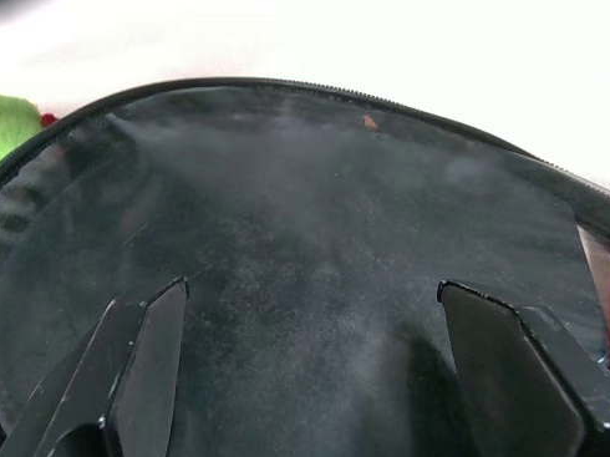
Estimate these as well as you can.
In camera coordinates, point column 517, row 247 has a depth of 14.7cm.
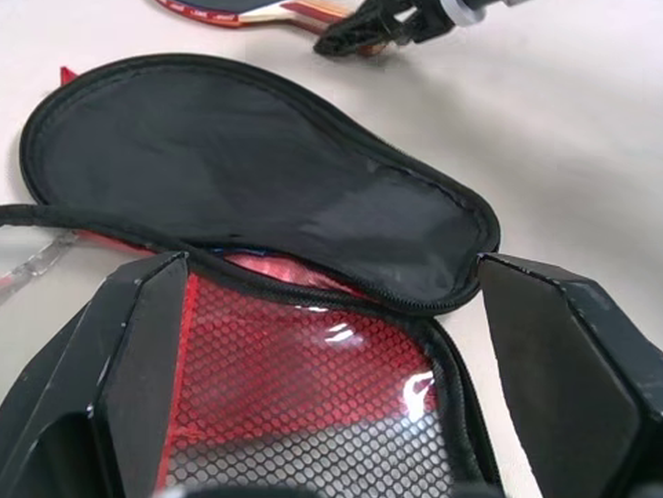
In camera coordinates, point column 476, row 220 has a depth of 28.8cm.
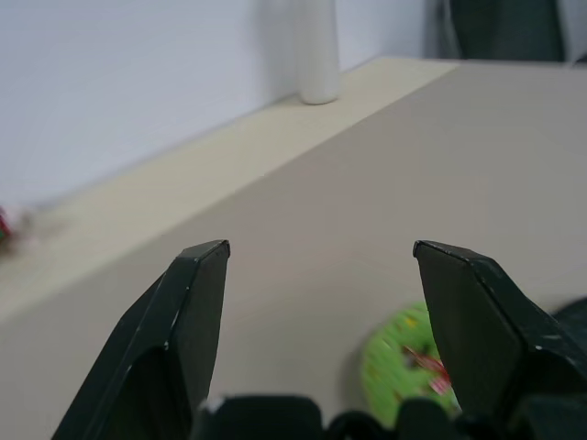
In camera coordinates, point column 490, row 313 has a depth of 6.7cm.
